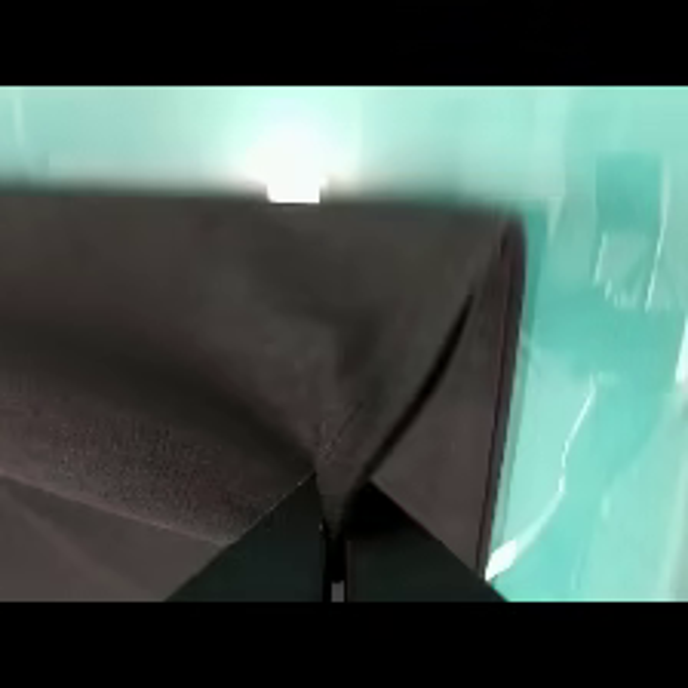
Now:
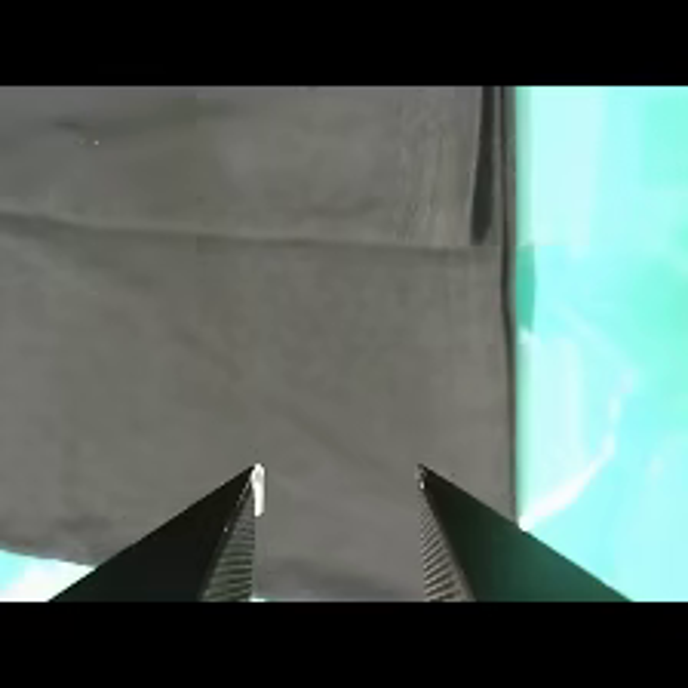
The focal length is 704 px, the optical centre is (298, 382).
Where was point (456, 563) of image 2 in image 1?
on the gripper
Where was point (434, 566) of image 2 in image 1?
on the gripper
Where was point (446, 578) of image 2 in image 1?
on the gripper
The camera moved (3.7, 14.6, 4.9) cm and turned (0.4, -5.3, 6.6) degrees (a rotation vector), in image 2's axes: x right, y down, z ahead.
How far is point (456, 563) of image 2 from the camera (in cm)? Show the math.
In image 1: it moves with the camera, so can't triangulate
Depth by eye ≈ 13.2 cm
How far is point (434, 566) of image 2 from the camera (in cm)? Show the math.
In image 1: it moves with the camera, so can't triangulate
Depth by eye ≈ 15.3 cm
